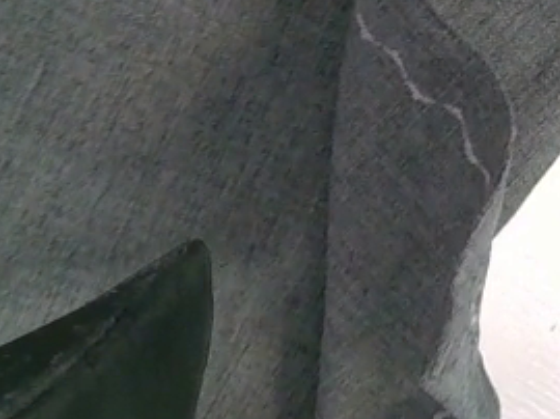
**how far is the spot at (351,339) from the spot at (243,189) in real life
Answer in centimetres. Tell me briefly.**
~5.4cm

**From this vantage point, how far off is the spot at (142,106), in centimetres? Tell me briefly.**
Approximately 21.6cm.

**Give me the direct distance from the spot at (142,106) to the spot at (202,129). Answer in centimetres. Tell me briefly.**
1.7cm or so.

